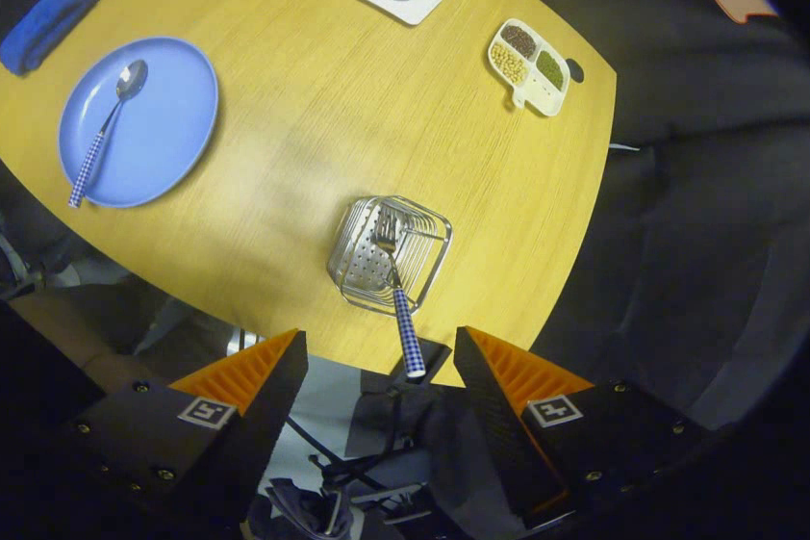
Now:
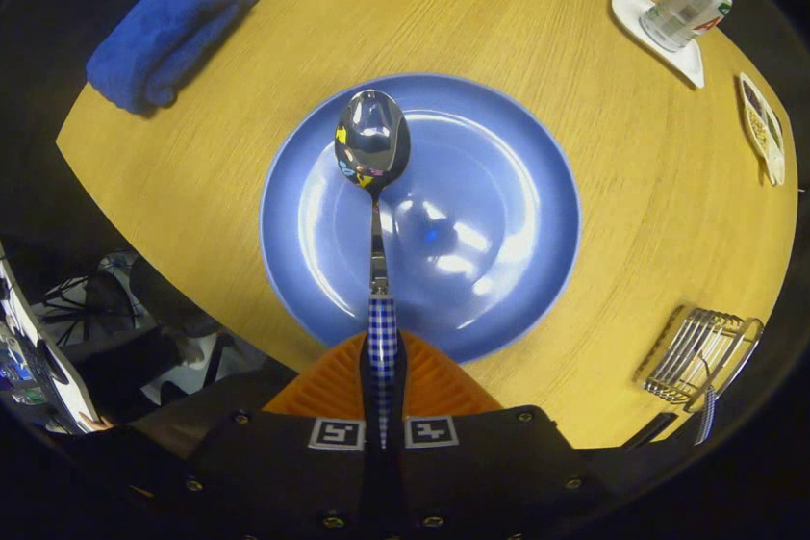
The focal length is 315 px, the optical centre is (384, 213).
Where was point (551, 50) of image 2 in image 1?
[257, 9]
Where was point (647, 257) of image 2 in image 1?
[298, 150]
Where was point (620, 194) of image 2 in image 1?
[272, 103]
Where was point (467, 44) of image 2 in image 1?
[196, 14]
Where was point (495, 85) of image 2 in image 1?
[200, 38]
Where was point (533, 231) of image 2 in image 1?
[188, 126]
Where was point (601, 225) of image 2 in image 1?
[250, 124]
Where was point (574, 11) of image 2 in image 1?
out of view
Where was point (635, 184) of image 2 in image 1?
[290, 95]
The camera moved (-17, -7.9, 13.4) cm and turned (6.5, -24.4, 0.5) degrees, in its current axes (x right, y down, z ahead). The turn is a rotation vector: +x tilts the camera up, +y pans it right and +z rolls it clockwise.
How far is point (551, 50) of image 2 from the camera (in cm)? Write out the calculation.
In image 1: (257, 9)
Lens distortion: too large to triangulate
Depth by eye ≈ 21.9 cm
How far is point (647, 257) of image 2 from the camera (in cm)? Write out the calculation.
In image 1: (298, 150)
Lens distortion: too large to triangulate
Depth by eye ≈ 19.2 cm
